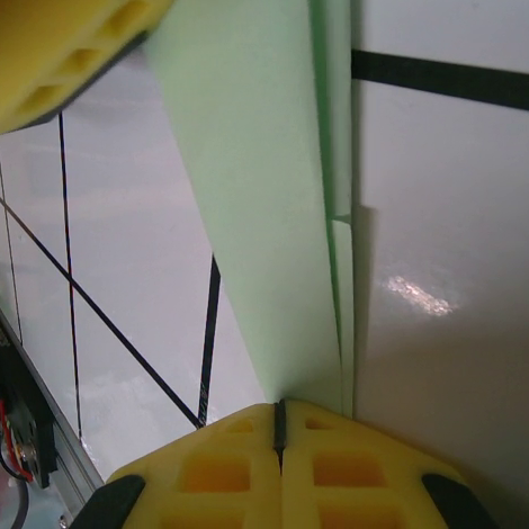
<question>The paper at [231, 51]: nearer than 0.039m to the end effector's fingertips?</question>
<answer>No</answer>
